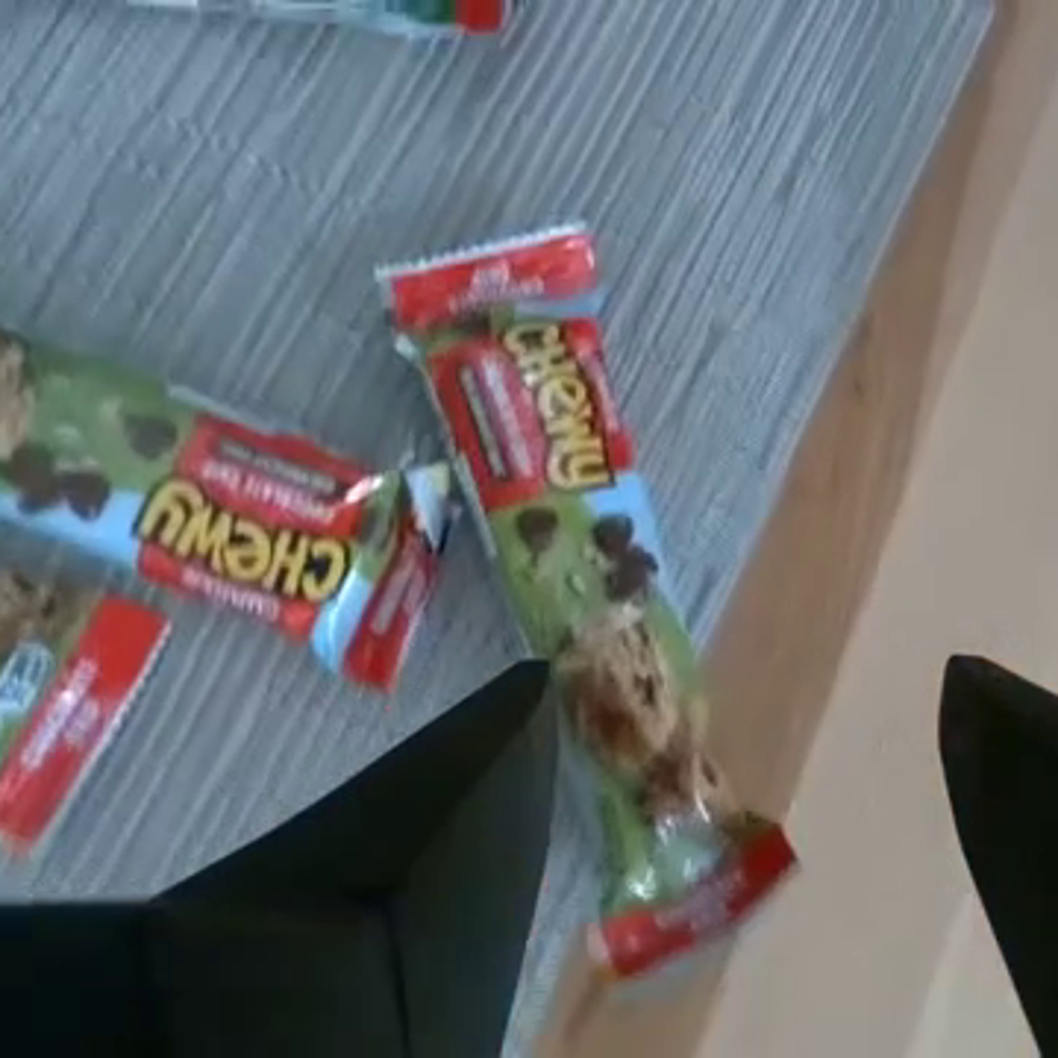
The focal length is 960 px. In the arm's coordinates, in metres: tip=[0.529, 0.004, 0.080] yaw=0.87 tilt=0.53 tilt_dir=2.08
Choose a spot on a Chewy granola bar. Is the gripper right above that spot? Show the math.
Chewy granola bar: pixel (586, 562)
Where the gripper would land: (639, 681)
Offset right in the image ≈ -0.009 m
Offset up in the image ≈ 0.022 m
Image right, in the arm's axes = (cos(yaw), sin(yaw)) = (cos(0.87), sin(0.87)) = (0.645, 0.764)
Image up, in the arm's axes = (-sin(yaw), cos(yaw)) = (-0.764, 0.645)
Move = offset right · image right + offset up · image up = -0.009 · (0.645, 0.764) + 0.022 · (-0.764, 0.645) = (-0.023, 0.007) m
New position = tip + move = (0.529, 0.004) + (-0.023, 0.007) = (0.506, 0.011) m
Length of the move = √((-0.023)² + 0.007²) = 0.024 m
Lined up (within 0.02 m)? 0.024 ≥ 0.02, so no
